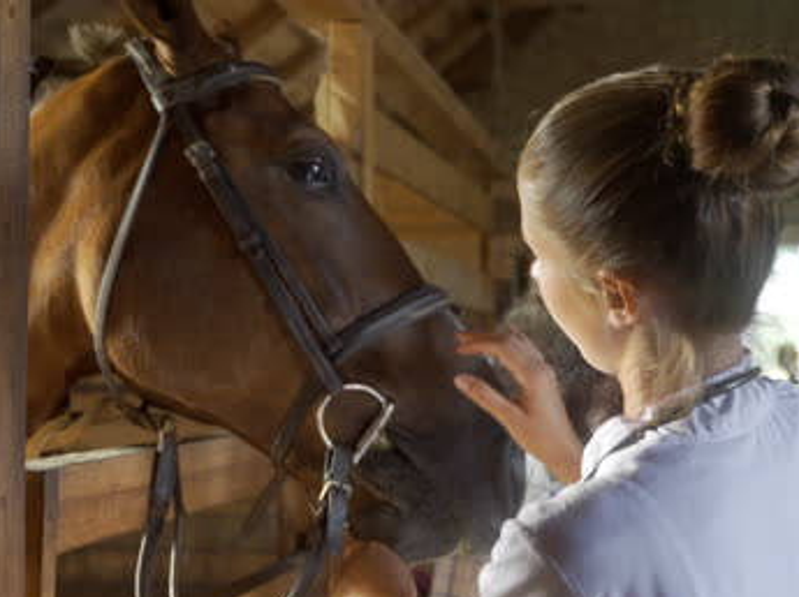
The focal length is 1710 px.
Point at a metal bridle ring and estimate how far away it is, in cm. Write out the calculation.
Position in the image: (374, 424)
Opposite edges: (318, 431), (394, 408)
Size in pixels = √((394 - 318)² + (431 - 408)²) = 79 px
Physical size ≈ 7.5 cm
Distance = focal length × physical size / size in pixels = 1710 × 7.5 / 79 = 162.3 cm
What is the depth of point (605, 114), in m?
1.145
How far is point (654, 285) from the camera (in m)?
1.135
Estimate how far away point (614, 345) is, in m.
1.169
